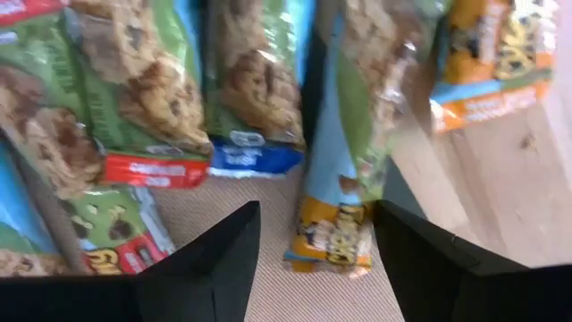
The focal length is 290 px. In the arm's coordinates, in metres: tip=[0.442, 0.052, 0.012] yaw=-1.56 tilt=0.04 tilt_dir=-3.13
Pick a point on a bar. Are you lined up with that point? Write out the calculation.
Bar: at (335, 237)
Going straight down, the gripper lands at: (317, 212)
Gap right in the picture: about 0.007 m
Gap up in the picture: about -0.011 m
Picture right, in the arm's axes = (cos(yaw), sin(yaw)) = (cos(-1.56), sin(-1.56)) = (0.011, -1.000)
Picture up, in the arm's axes = (-sin(yaw), cos(yaw)) = (1.000, 0.011)
Move = gap right * picture right + gap up * picture up = 0.007 * (0.011, -1.000) + (-0.011) * (1.000, 0.011) = (-0.011, -0.007) m
Goal = tip + move = (0.442, 0.052) + (-0.011, -0.007) = (0.431, 0.045) m
Length of the move = sqrt((-0.011)^2 + (-0.007)^2) = 0.013 m
Lined up (within 0.02 m)? 0.013 < 0.02, so yes
